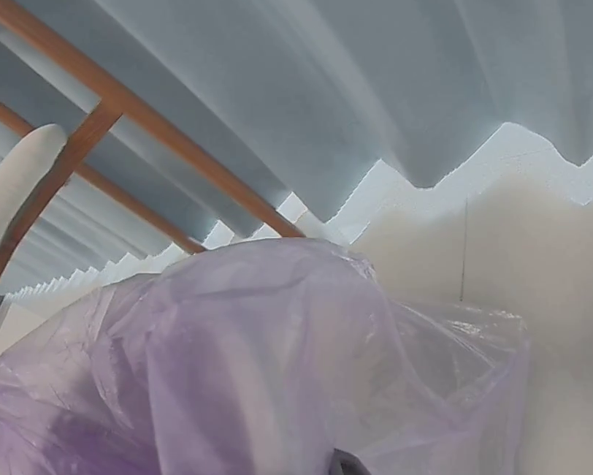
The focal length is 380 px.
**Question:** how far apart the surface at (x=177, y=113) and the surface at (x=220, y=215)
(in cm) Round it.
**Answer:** ~20 centimeters

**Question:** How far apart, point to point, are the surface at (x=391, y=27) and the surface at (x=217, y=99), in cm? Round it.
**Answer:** ~22 centimeters

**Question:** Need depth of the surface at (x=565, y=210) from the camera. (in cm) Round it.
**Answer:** ~37 centimeters

